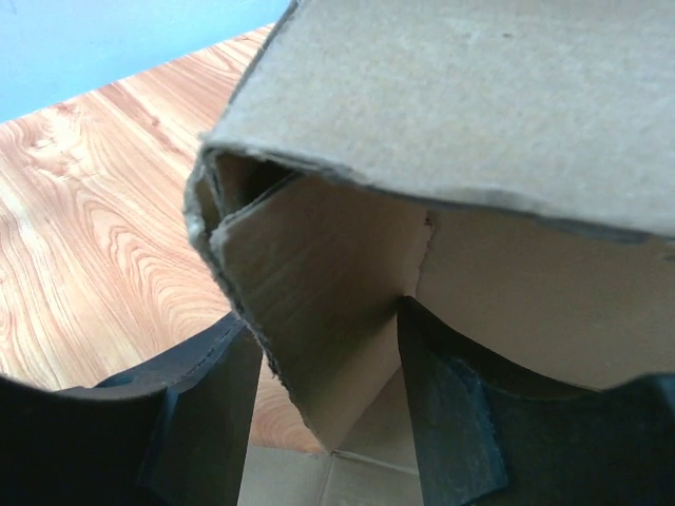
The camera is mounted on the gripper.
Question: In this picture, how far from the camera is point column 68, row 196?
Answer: 32.1 cm

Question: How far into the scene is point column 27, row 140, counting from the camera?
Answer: 37.5 cm

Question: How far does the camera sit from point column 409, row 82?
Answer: 6.0 cm

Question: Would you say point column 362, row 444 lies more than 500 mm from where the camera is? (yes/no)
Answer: no

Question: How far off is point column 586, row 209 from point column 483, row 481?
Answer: 4.7 cm

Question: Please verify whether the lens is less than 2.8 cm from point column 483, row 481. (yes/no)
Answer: no

